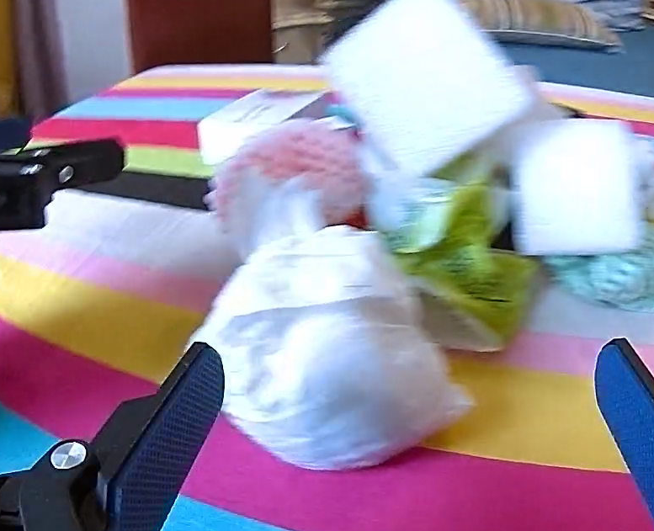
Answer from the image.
What depth does the camera see the spot at <166, 299> at (centimetres)?
25.4 cm
Which of these is closer to the viewer: the spot at <93, 418> or the spot at <74, 491>?
The spot at <74, 491>
Which of these is closer to the viewer: the spot at <414, 252> or the spot at <140, 304>?
The spot at <414, 252>
Pick the farther one: the spot at <433, 113> or the spot at <118, 186>.
The spot at <118, 186>
How distant is the spot at <118, 186> from the spot at <140, 304> (centimetres)?
15.3 cm
what's the real distance the spot at <93, 418> to the spot at <166, 299>
Use centimetres.
7.9 cm
